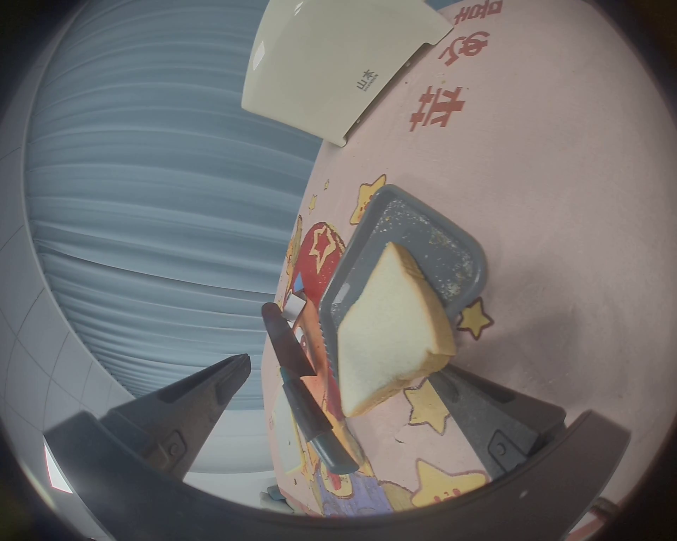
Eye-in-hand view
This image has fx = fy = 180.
The spot at (256, 165) sits 28.2 inches from the camera.
In this image, the depth of the spot at (410, 413) is roughly 3.7 inches.
From the camera's viewpoint, the farther of the spot at (334, 247) and the spot at (357, 410) is the spot at (334, 247).
Of the spot at (342, 205) and the spot at (218, 215), the one with the larger depth is the spot at (218, 215).
The estimated depth of the spot at (331, 390) from the camera is 7.2 inches.
